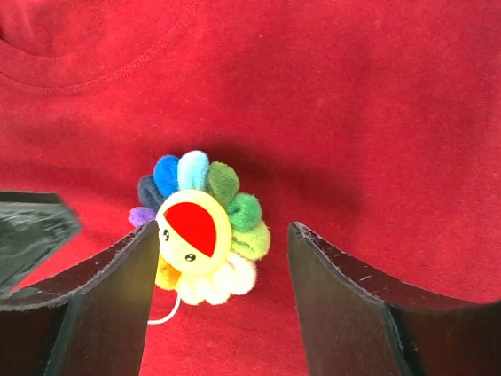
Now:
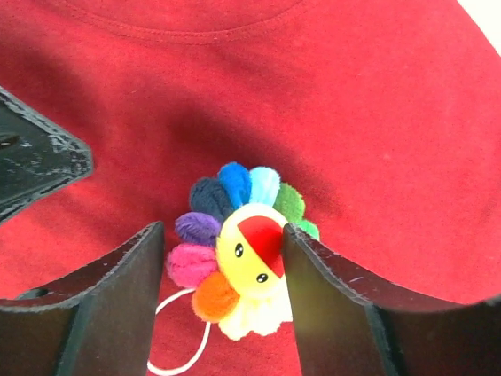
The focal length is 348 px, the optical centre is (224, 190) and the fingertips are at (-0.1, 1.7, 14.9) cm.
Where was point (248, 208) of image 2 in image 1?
[173, 197]
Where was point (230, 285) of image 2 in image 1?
[168, 263]
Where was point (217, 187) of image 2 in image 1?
[149, 183]
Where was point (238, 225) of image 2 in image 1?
[163, 214]
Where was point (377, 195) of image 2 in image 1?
[319, 145]
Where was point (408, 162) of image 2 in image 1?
[347, 99]
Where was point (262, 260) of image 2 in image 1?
[187, 242]
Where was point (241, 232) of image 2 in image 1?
[166, 220]
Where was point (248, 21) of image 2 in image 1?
[155, 39]
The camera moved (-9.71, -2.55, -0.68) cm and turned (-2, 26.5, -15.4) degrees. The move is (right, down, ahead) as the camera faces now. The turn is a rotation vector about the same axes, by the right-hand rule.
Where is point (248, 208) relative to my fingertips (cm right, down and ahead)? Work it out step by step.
In image 1: (173, 197)
Lens distortion: small
With the camera's turn undone = (173, 197) rotated by (2, -26.5, 15.4) degrees = (-14, 143)
Disparity in x = -14 - 248 = -262 px
Pixels from centre = -14 - 224 = -238 px
Depth = (focal length * move right - pixels from centre * move ahead) / disparity = (348 * (-9.71) - (-238) * (-0.68)) / (-262) = (-3379.08 - 161.84) / (-262) = -3540.92 / (-262) = 13.5 cm
Right of the camera = (x - centre x) * depth / focal length = (248 - 224) * 13.5 / 348 = 0.9 cm
Down from the camera = (y - centre y) * depth / focal length = (208 - 190) * 13.5 / 348 = 0.7 cm
Offset = (right, down, depth) - fingertips = (0.9, 0.7, 13.5) - (-0.1, 1.7, 14.9) = (1.0, -1.0, -1.4) cm
Is that point where the fingertips would close? maybe
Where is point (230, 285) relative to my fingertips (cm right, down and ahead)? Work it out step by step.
In image 1: (168, 263)
Lens distortion: small
With the camera's turn undone = (168, 263) rotated by (2, -26.5, 15.4) degrees = (-44, 219)
Disparity in x = -44 - 230 = -274 px
Pixels from centre = -44 - 224 = -268 px
Depth = (focal length * move right - pixels from centre * move ahead) / disparity = (348 * (-9.71) - (-268) * (-0.68)) / (-274) = (-3379.08 - 182.24) / (-274) = -3561.32 / (-274) = 13.0 cm
Right of the camera = (x - centre x) * depth / focal length = (230 - 224) * 13.0 / 348 = 0.2 cm
Down from the camera = (y - centre y) * depth / focal length = (285 - 190) * 13.0 / 348 = 3.5 cm
Offset = (right, down, depth) - fingertips = (0.2, 3.5, 13.0) - (-0.1, 1.7, 14.9) = (0.3, 1.8, -1.9) cm
Is that point where the fingertips would close? maybe
